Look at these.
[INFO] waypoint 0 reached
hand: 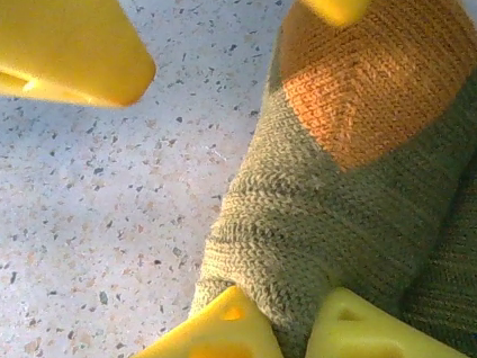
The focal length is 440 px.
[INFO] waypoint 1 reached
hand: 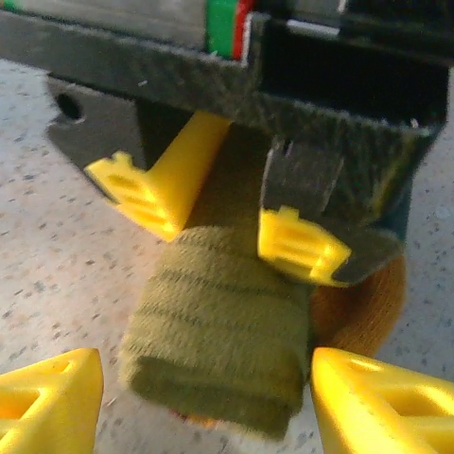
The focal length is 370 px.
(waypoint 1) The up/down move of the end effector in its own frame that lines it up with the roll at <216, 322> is 1.1 cm up.
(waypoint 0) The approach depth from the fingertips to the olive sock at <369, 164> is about 1.1 cm.
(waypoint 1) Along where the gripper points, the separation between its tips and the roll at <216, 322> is 0.5 cm.
